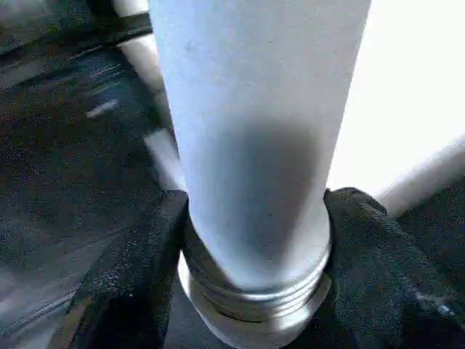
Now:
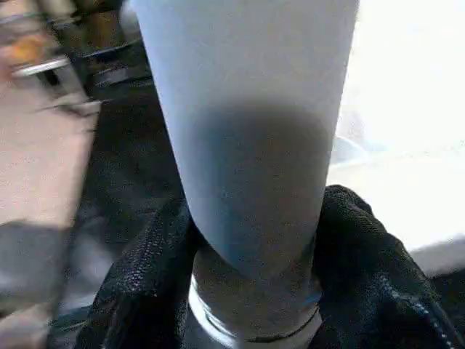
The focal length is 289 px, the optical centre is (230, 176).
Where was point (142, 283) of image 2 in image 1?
on the gripper
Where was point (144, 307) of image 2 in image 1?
on the gripper
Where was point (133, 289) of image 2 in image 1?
on the gripper
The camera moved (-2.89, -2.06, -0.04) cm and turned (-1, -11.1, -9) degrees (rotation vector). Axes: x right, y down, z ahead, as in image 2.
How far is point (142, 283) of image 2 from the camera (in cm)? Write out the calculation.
Same point in image 1: it moves with the camera, so can't triangulate
Depth ≈ 6.5 cm
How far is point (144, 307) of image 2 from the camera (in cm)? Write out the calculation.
Same point in image 1: it moves with the camera, so can't triangulate
Depth ≈ 6.3 cm
